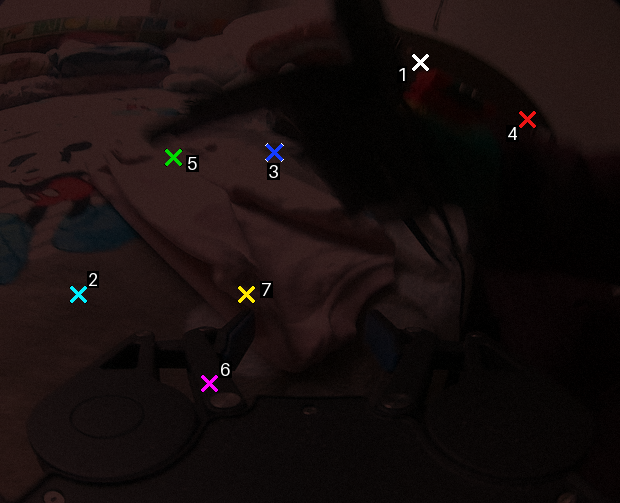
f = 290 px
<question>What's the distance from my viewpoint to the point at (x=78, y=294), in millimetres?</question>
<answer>140</answer>
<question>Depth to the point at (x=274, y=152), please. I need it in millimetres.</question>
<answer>490</answer>
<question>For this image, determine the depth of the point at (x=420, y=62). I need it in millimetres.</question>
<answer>1057</answer>
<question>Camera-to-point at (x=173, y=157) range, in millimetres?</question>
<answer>315</answer>
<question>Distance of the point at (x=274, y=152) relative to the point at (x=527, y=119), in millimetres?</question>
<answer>1144</answer>
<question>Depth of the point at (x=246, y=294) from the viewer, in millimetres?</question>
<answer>167</answer>
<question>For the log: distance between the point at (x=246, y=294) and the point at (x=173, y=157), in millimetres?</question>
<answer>242</answer>
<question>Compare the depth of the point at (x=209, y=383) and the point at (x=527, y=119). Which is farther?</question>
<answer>point at (x=527, y=119)</answer>
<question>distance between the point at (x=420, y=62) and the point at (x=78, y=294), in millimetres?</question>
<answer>1432</answer>
